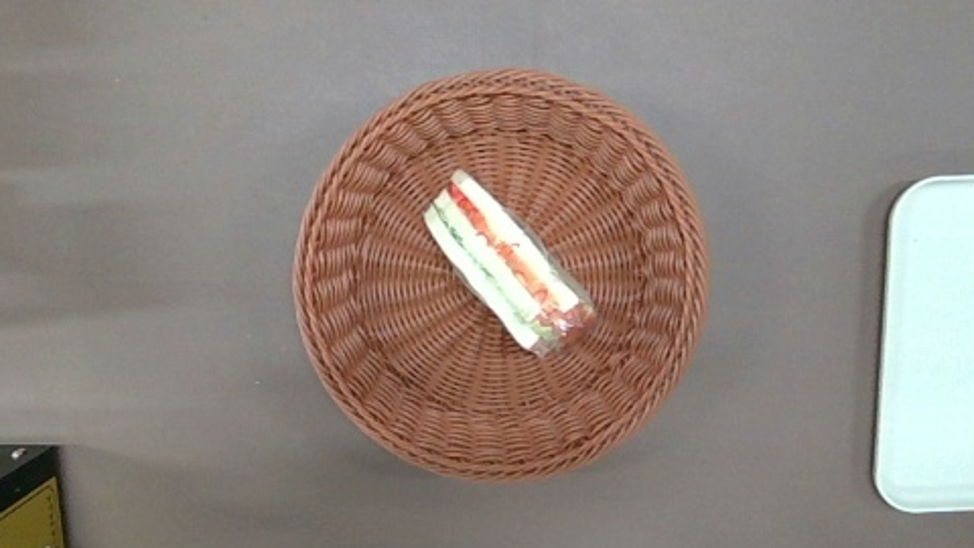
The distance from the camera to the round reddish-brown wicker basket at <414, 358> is 61.4 centimetres.
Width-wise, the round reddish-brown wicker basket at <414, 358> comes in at 28.9 centimetres.
